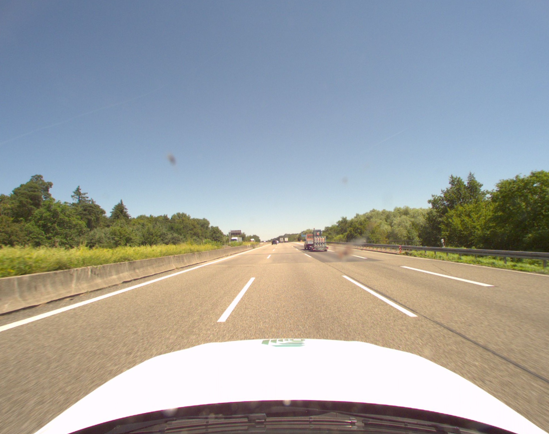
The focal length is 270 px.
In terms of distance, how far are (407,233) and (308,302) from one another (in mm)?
80340

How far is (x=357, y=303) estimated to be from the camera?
613cm

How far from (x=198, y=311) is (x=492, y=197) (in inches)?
898

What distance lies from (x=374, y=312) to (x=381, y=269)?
8030mm

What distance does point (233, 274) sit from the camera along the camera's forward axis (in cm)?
1222

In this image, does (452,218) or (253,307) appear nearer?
(253,307)

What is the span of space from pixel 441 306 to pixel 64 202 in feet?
261

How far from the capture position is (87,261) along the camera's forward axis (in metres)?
8.98

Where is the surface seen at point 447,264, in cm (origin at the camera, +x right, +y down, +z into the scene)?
(944, 259, 1428)

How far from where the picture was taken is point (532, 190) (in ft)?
53.4

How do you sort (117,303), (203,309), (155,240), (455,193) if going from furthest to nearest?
1. (155,240)
2. (455,193)
3. (117,303)
4. (203,309)

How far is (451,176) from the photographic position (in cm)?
2752

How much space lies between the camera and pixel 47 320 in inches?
211

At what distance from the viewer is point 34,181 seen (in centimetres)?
6543

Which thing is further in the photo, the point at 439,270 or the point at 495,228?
the point at 495,228

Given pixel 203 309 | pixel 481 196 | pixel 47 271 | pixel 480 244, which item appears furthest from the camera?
pixel 481 196

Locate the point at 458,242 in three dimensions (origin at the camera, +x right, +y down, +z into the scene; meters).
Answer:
(16.37, 2.29, 23.37)

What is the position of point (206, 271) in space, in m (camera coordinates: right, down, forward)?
(-3.52, 2.84, 13.83)

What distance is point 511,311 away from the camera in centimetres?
513

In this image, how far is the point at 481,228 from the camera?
20135 millimetres

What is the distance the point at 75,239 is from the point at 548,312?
73.3m

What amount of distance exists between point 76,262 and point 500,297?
12164mm

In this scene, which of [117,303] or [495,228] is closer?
[117,303]
